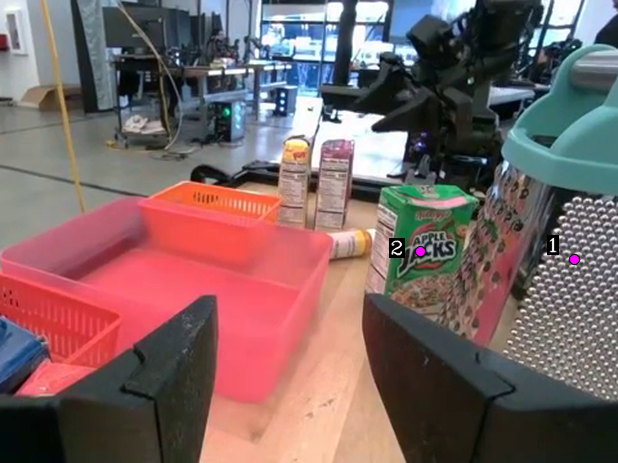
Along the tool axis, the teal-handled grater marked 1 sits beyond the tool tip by 9.9 cm.
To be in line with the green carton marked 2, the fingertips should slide 14.2 cm to the right.
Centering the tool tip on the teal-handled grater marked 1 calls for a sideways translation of 15.7 cm to the right.
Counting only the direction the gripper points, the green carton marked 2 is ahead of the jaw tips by 25.0 cm.
